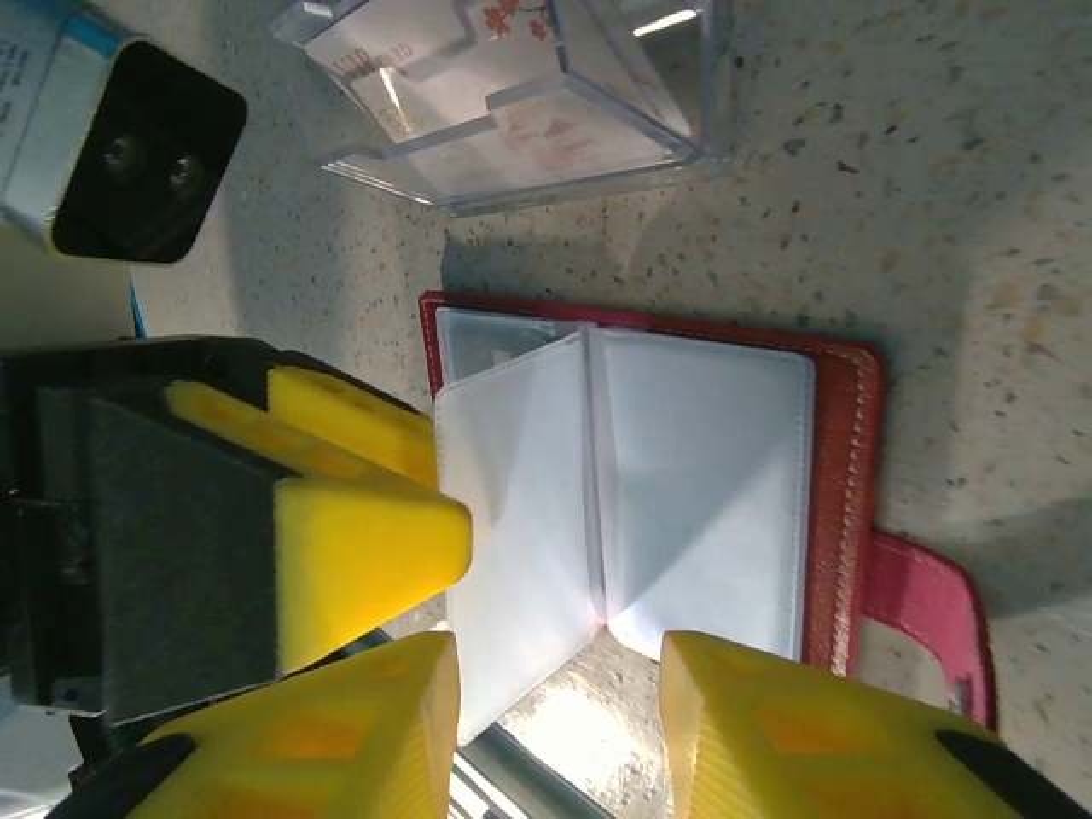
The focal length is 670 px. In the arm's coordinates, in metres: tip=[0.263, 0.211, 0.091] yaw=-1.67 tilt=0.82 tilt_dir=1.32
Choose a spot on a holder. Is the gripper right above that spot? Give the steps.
Holder: pixel (842, 512)
Where the gripper would land: (814, 494)
Offset right in the picture: about 0.005 m
Offset up in the picture: about -0.002 m
Picture right, in the arm's axes = (cos(yaw), sin(yaw)) = (cos(-1.67), sin(-1.67)) = (-0.099, -0.995)
Picture up, in the arm's axes = (-sin(yaw), cos(yaw)) = (0.995, -0.099)
Move = offset right * picture right + offset up * picture up = 0.005 * (-0.099, -0.995) + (-0.002) * (0.995, -0.099) = (-0.002, -0.005) m
Target = tip + move = (0.263, 0.211) + (-0.002, -0.005) = (0.261, 0.206) m
Length of the move = sqrt((-0.002)^2 + (-0.005)^2) = 0.005 m
Lined up (within 0.02 m)? 0.005 < 0.02, so yes
